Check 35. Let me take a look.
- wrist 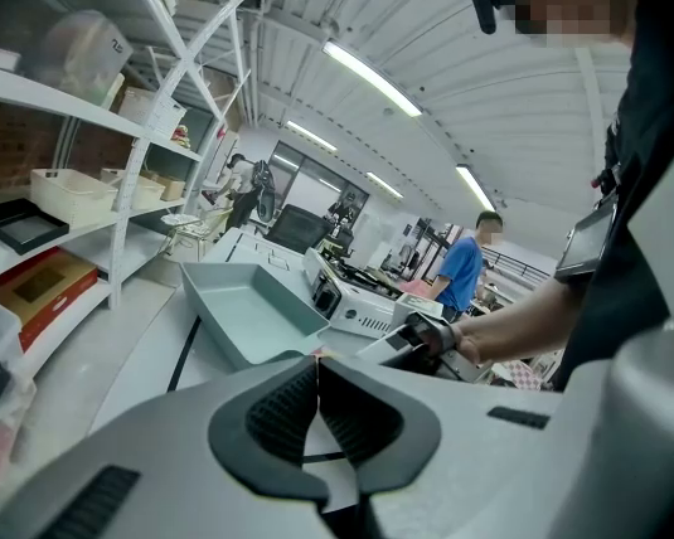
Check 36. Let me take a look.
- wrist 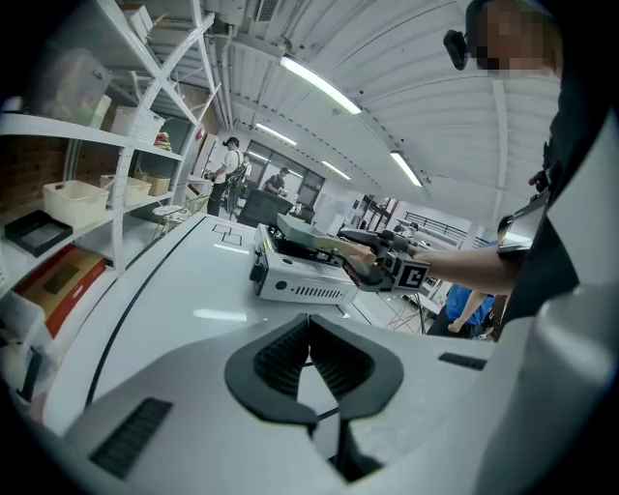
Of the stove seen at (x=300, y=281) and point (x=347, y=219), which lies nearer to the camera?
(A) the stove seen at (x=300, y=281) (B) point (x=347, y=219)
(A)
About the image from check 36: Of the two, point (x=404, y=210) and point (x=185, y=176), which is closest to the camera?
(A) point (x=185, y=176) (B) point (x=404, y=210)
(A)
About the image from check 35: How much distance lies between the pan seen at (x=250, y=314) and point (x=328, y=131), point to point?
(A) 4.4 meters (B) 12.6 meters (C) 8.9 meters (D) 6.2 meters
(A)
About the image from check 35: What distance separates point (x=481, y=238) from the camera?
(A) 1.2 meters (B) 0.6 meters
(A)
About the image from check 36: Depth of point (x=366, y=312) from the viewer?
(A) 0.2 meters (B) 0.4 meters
(B)
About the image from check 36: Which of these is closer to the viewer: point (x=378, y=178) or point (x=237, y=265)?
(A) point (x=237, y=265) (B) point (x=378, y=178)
(A)
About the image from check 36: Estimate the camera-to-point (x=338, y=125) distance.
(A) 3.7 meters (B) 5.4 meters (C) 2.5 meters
(C)
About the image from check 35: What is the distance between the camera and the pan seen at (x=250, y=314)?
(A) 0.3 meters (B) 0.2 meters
(A)
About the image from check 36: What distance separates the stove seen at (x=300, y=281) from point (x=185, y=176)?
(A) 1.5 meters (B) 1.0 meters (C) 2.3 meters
(C)
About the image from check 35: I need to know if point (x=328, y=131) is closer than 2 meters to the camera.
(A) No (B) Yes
(A)
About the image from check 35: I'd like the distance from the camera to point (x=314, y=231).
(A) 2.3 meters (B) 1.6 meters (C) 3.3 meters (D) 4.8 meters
(B)
